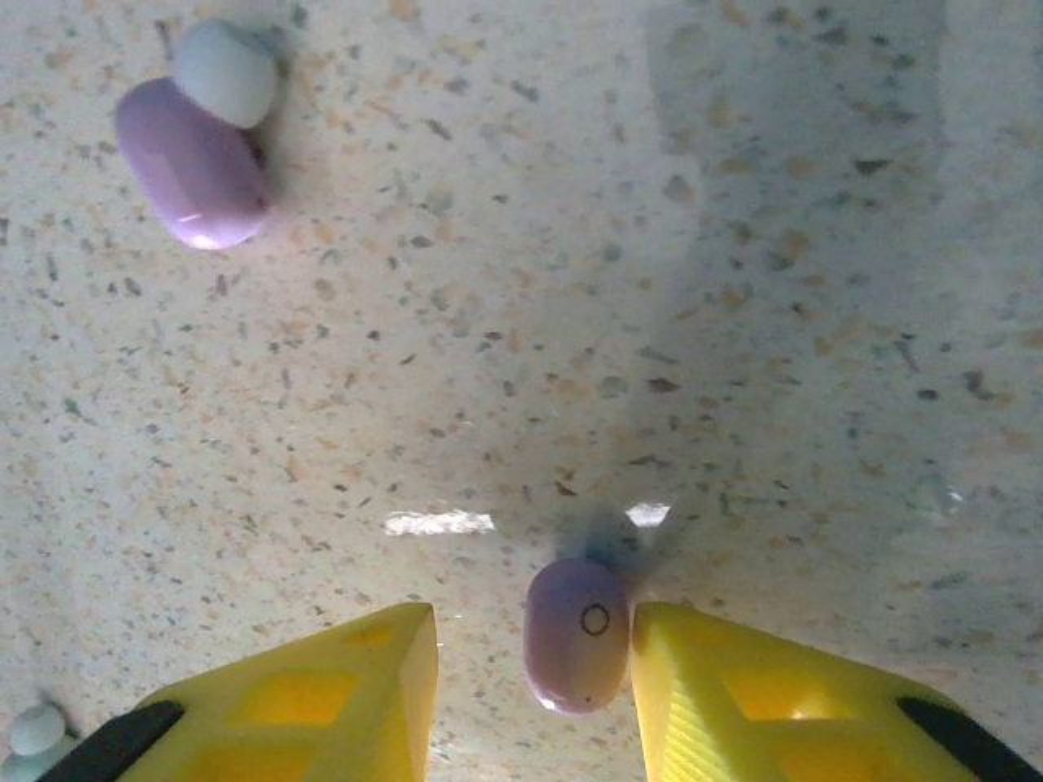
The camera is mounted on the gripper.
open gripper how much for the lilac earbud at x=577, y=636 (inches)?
0.6 inches
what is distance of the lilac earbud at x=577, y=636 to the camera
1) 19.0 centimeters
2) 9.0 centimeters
2
